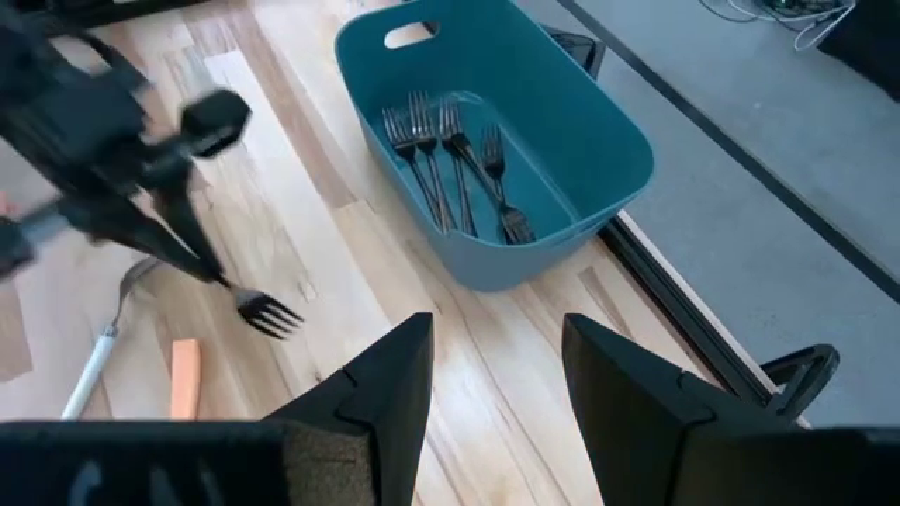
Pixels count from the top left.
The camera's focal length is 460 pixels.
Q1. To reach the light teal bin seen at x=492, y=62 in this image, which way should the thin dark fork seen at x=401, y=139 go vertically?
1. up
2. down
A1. 1

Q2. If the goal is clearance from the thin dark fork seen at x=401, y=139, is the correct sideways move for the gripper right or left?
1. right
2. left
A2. 1

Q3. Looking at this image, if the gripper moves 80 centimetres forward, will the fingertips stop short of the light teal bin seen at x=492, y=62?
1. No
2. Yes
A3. 1

